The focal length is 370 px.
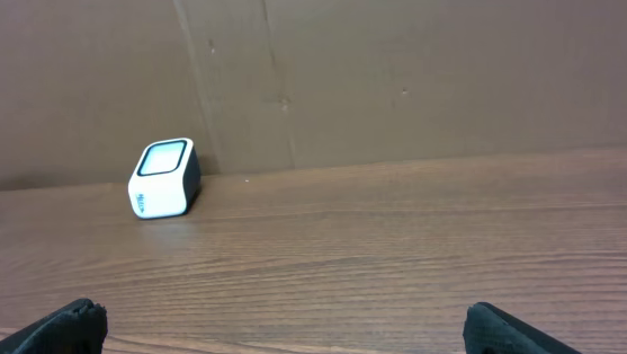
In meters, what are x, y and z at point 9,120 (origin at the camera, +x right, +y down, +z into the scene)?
(-0.647, -0.122, 0.735)

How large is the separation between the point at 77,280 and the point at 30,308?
5.5cm

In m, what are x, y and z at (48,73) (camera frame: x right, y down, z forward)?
(-0.506, -0.198, 0.668)

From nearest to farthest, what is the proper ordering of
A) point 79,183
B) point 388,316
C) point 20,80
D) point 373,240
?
point 388,316, point 373,240, point 20,80, point 79,183

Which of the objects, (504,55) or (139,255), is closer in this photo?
(139,255)

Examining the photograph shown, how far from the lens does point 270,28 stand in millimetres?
564

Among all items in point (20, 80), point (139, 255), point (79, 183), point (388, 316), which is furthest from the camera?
point (79, 183)

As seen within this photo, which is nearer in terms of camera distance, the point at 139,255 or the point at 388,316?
the point at 388,316

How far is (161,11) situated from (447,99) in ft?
1.55

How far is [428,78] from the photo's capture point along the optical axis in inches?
22.05

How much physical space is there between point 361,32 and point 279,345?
1.448 feet

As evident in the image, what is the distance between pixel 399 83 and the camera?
571mm

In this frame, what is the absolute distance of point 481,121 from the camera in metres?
0.57

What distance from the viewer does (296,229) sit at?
47.4 centimetres

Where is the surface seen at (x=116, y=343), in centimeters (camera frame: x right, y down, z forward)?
(-18.9, 16.0, 33.4)

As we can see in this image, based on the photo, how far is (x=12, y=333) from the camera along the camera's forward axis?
0.36 m

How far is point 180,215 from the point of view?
0.55 m

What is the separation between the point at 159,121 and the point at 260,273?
0.41 metres

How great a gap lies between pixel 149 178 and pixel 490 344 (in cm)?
54.7

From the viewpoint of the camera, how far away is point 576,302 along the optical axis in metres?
0.31

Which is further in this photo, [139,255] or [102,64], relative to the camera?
[102,64]

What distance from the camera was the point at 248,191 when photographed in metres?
0.60
